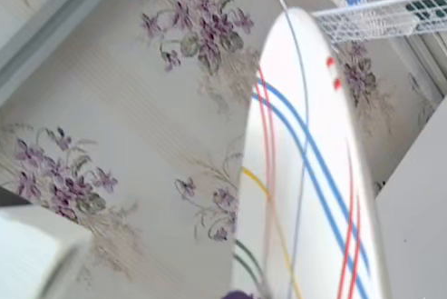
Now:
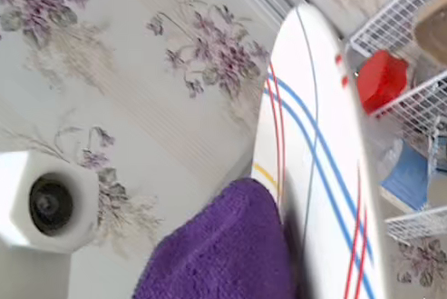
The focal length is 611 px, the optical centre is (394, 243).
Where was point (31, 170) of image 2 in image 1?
moved
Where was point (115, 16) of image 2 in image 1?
out of view
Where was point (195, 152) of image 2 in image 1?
out of view
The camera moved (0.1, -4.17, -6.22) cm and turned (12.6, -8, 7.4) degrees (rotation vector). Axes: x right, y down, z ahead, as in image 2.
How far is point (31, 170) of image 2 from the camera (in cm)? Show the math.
Same point in image 1: it moved, so can't triangulate
Depth ≈ 21.4 cm
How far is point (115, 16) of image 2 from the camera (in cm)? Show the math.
Same point in image 1: out of view, so can't triangulate
Depth ≈ 70.3 cm
